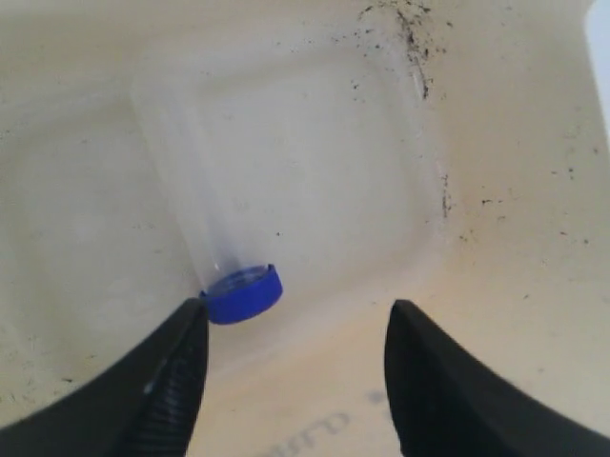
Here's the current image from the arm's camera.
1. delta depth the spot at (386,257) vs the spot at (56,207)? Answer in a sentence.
Compared with the spot at (56,207), the spot at (386,257) is farther from the lens by 5.5 centimeters.
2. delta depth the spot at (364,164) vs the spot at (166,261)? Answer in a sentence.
Compared with the spot at (166,261), the spot at (364,164) is farther from the lens by 3.4 centimeters.
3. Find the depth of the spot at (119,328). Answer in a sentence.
The distance from the camera to the spot at (119,328) is 19.8 centimeters.
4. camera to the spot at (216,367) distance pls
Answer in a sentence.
The z-distance from the camera to the spot at (216,367) is 21.2 centimeters.
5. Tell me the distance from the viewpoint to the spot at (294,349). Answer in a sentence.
Relative to the camera, the spot at (294,349) sits at a depth of 22.1 centimeters.
